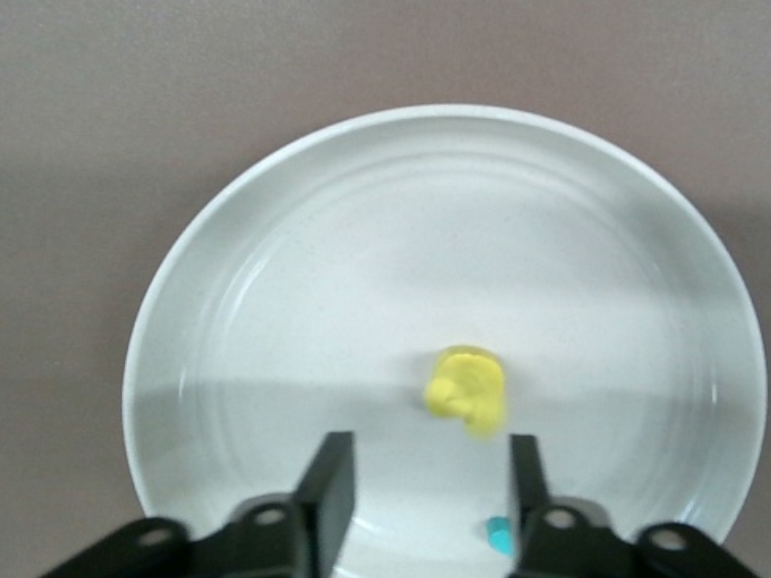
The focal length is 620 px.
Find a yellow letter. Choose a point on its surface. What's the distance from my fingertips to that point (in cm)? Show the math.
Where the fingertips would meet: pixel (433, 471), depth ≈ 16.4 cm
Yellow letter: pixel (467, 393), depth ≈ 20.3 cm
Ahead = object depth - fingertip depth = 20.3 - 16.4 = 3.9 cm
Right of the fingertips ≈ 0.9 cm
Down from the fingertips ≈ -1.2 cm
Distance = √(ahead² + right² + down²) = √(3.9² + 0.9² + (-1.2)²) = 4.2 cm
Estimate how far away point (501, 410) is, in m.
0.21
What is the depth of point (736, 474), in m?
0.20
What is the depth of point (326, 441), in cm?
15.2
